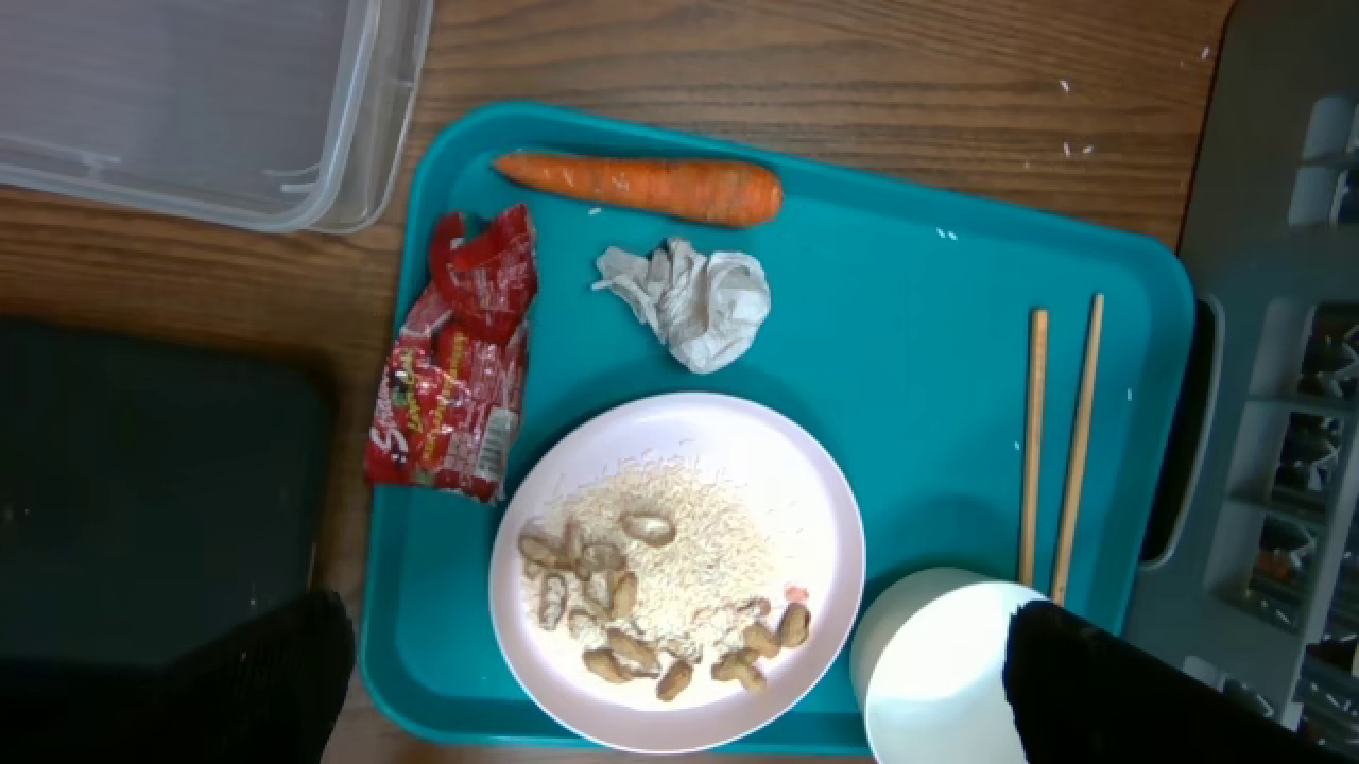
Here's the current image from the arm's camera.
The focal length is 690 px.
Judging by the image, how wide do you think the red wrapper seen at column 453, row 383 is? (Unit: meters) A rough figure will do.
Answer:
about 0.05 m
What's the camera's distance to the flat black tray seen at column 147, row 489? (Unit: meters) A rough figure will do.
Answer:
about 0.30 m
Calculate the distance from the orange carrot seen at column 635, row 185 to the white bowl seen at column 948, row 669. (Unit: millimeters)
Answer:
about 316 mm
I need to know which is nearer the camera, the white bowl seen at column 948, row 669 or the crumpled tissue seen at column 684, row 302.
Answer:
the crumpled tissue
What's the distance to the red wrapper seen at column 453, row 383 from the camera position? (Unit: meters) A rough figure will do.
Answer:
about 0.30 m
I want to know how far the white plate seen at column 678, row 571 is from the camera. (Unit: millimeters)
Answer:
about 339 mm
